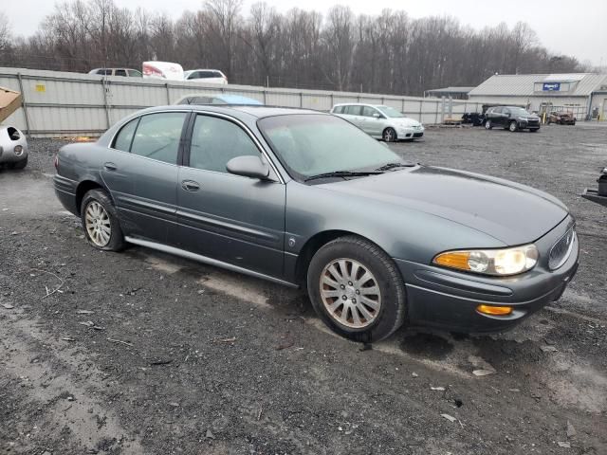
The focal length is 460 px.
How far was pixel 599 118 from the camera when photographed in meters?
53.3

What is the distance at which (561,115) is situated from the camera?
4141 cm

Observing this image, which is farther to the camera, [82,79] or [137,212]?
[82,79]

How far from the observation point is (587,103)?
54.0m

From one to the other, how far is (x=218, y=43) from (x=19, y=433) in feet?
237

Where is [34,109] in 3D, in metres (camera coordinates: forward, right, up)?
(14.98, -8.84, 3.88)

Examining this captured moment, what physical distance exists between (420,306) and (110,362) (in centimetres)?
195

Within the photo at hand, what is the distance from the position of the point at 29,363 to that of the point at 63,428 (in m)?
0.76

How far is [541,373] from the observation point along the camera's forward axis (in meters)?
2.81

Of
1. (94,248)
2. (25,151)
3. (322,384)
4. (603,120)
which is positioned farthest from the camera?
(603,120)

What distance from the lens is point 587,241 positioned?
5.46 m

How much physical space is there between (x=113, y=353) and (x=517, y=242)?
260 centimetres

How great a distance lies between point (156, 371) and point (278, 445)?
97 cm

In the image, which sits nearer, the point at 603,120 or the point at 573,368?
the point at 573,368

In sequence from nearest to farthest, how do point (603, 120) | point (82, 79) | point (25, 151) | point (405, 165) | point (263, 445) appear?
point (263, 445), point (405, 165), point (25, 151), point (82, 79), point (603, 120)

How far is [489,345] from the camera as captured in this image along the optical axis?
313cm

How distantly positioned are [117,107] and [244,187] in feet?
52.5

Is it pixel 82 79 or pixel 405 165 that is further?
pixel 82 79

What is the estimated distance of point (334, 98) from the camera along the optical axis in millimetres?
26766

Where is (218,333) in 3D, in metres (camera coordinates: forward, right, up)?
(3.21, -0.60, -0.75)

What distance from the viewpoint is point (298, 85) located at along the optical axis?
54.2 m

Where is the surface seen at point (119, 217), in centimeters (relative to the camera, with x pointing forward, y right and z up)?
(444, -179, 10)

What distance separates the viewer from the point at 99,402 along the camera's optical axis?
8.07 feet
